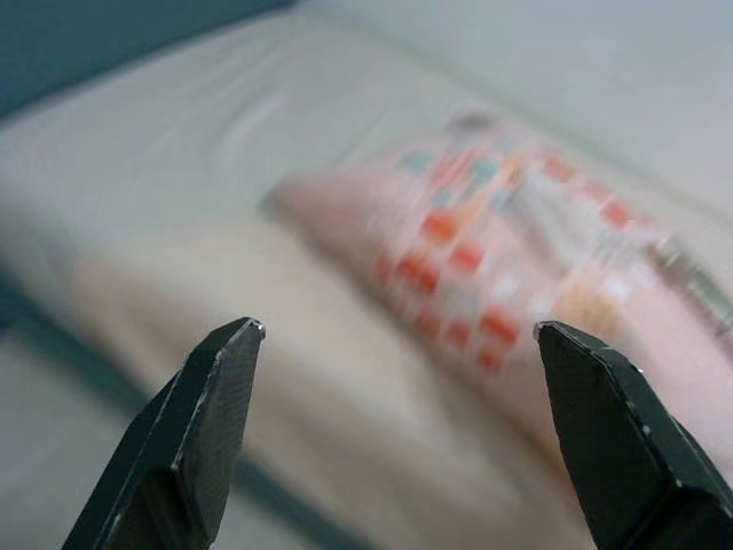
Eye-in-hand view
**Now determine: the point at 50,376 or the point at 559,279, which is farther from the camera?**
The point at 50,376

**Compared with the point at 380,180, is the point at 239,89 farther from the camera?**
Yep

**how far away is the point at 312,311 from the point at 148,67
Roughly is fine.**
22 inches

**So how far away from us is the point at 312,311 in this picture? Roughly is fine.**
20 inches

